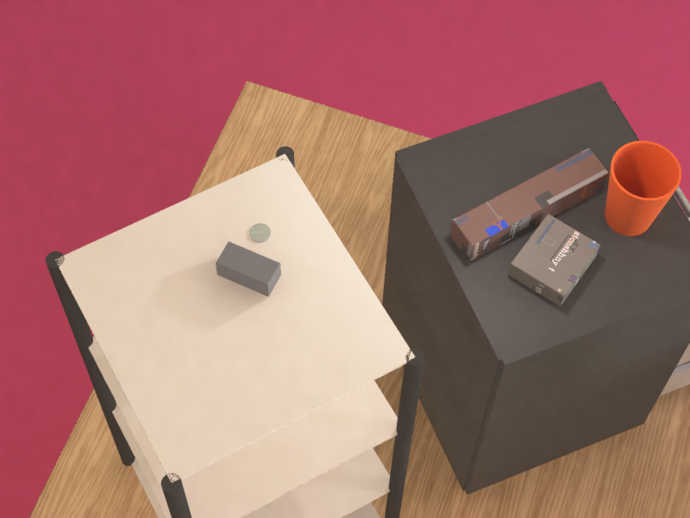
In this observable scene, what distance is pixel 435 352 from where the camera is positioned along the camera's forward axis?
1.820 m

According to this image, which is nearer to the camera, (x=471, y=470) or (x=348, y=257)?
(x=348, y=257)

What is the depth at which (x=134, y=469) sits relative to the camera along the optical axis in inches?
76.74

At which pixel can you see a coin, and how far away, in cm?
(260, 232), 144.0 cm

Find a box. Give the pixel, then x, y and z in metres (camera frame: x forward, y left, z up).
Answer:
(554, 259), at (1.574, -0.247, -0.001)

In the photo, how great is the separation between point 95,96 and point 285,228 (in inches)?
74.23

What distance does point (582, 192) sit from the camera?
5.325 feet

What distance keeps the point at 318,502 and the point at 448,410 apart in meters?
0.248

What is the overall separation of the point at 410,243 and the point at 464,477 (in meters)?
0.379

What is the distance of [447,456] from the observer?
6.447 ft

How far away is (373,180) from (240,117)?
25.7 centimetres

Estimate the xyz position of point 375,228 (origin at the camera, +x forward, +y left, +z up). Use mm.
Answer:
(2155, -49, 49)

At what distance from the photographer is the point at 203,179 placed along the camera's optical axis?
2195 millimetres

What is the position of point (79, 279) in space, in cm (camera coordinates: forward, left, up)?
(141.2, 28.1, -2.1)

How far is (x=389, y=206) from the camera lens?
2175 mm

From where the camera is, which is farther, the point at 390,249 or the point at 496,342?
the point at 390,249

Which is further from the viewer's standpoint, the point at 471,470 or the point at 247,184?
the point at 471,470

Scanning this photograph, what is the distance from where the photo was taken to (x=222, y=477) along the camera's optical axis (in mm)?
1521

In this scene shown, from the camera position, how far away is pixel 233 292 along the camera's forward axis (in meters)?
1.407
